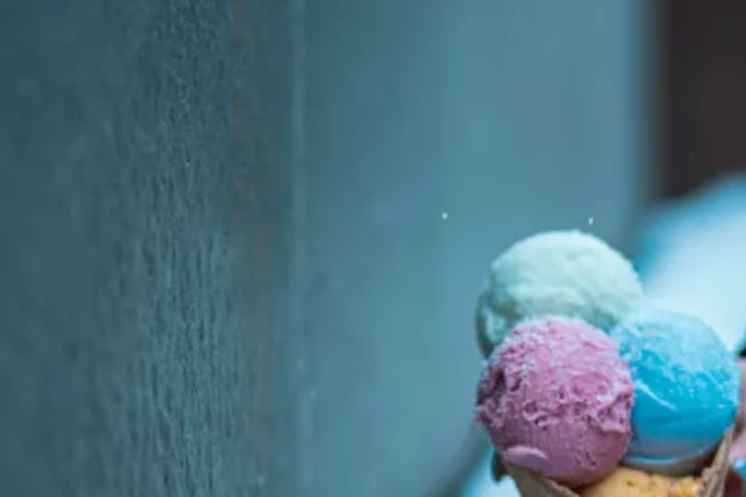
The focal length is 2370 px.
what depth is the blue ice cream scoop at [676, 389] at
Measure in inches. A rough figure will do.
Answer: 37 inches
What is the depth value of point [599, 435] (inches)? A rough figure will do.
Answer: 36 inches
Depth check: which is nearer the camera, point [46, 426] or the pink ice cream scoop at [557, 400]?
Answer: Point [46, 426]
